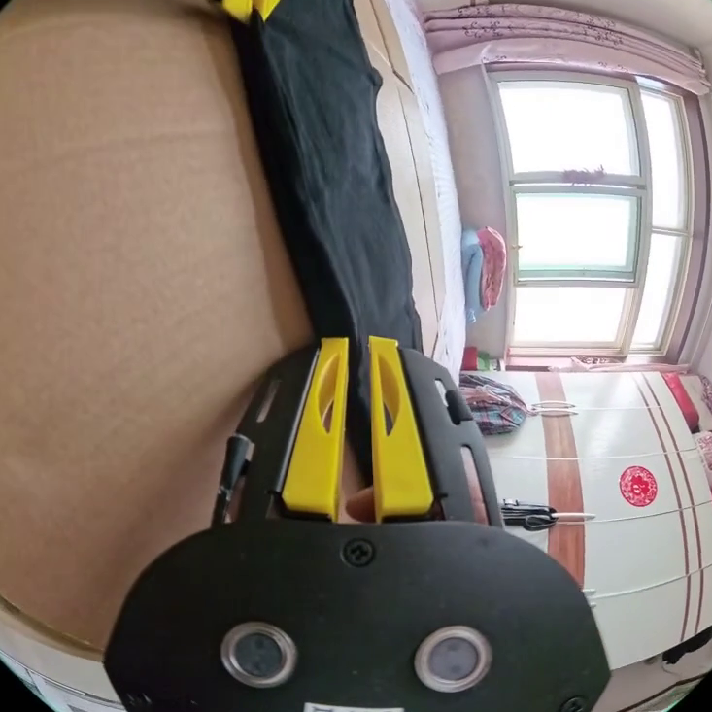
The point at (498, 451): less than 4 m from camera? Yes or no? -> yes
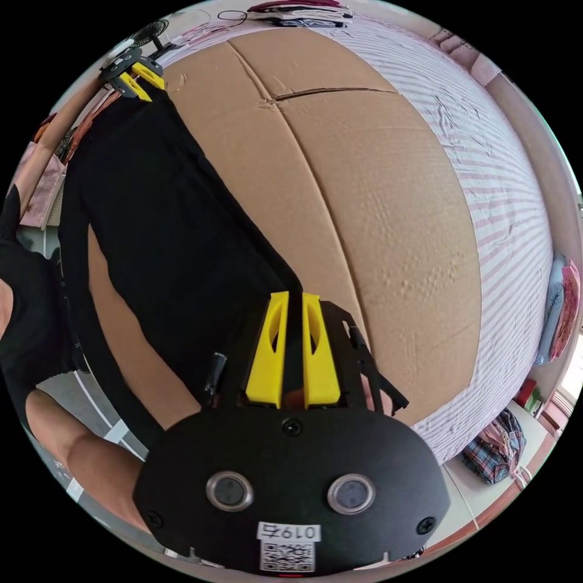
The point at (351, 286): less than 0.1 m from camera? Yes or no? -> no
